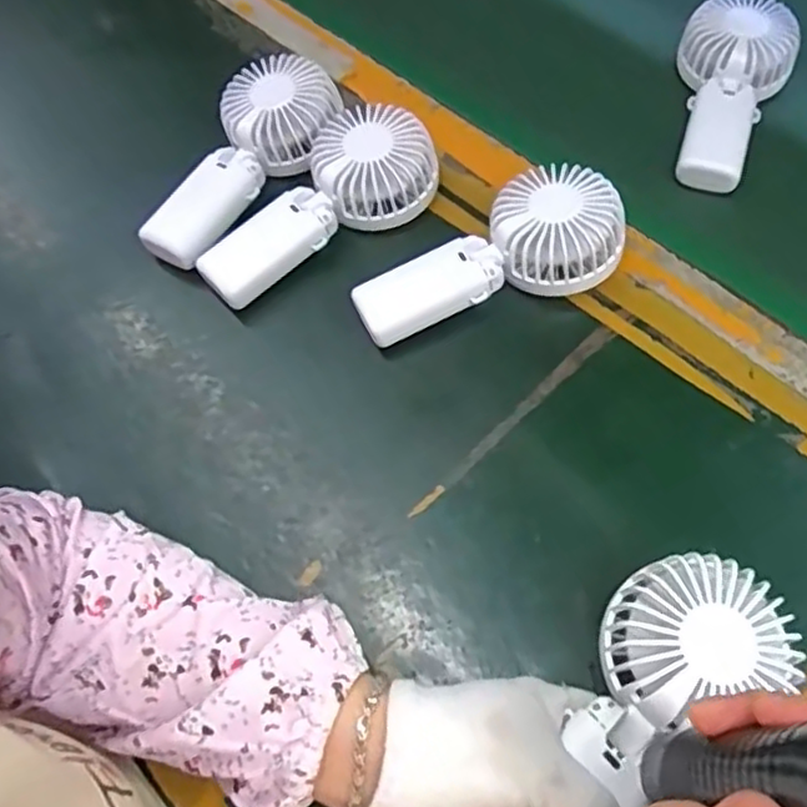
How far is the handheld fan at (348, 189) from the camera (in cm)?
51.9
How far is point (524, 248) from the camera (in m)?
0.460
